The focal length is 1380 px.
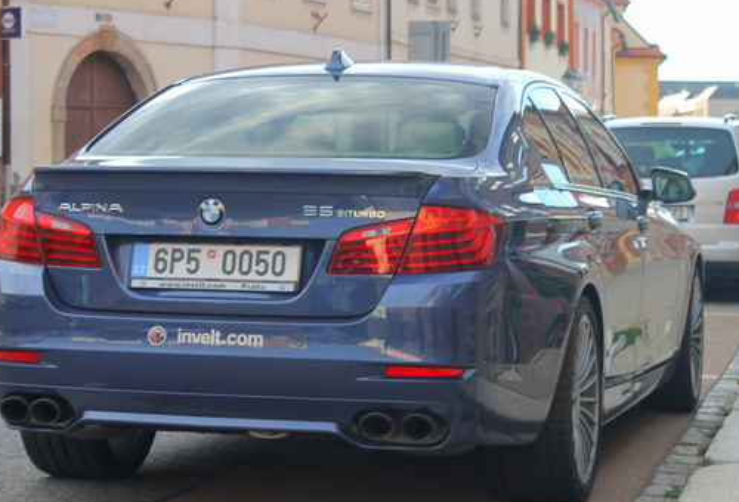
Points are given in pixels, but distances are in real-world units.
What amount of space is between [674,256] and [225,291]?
305 centimetres

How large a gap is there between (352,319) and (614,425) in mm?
3000

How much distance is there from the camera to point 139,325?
14.0 feet

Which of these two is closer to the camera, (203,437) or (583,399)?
(583,399)

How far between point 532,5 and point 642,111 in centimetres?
2604

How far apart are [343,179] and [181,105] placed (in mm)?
1218

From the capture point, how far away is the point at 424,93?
5024 millimetres

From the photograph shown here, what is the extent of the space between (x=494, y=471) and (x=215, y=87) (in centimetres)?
180

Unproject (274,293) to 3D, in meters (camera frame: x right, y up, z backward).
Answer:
(-0.29, -0.13, -4.20)

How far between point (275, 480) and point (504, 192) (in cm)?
159

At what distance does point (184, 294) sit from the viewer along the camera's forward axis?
4.27 metres

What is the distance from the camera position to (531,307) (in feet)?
14.4

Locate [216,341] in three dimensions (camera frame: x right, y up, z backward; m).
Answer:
(-0.46, -0.28, -4.20)

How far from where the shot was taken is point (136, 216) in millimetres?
4309

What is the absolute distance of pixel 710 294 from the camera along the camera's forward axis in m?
14.4

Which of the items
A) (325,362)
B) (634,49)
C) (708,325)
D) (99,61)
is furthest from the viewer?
(634,49)

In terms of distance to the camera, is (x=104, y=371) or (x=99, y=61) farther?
(x=99, y=61)

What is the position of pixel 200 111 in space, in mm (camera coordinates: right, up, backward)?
(-620, 512, -5072)

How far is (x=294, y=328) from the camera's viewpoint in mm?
4148

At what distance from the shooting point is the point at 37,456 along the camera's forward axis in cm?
518

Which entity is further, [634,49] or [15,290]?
[634,49]

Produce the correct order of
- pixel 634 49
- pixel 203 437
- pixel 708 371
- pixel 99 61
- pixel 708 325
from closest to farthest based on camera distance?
pixel 203 437 < pixel 708 371 < pixel 708 325 < pixel 99 61 < pixel 634 49

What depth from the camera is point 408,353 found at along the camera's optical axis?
4100mm
